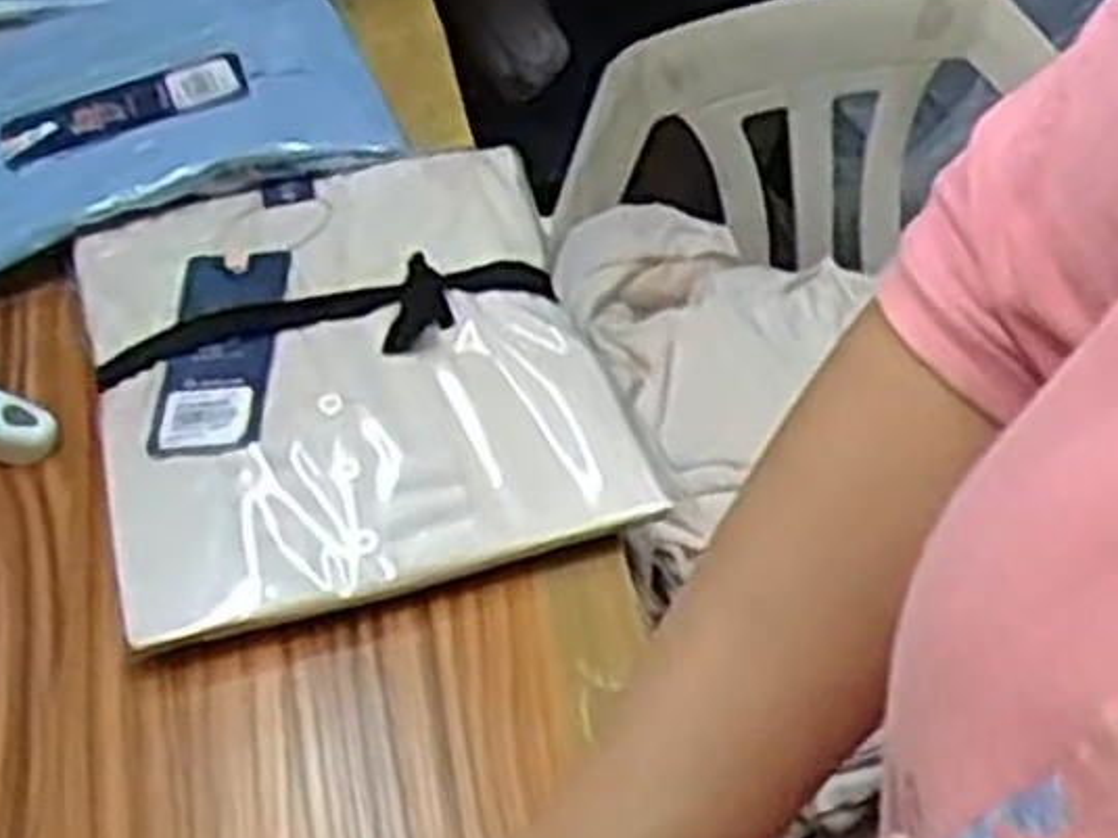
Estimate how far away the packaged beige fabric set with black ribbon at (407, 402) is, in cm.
66.6
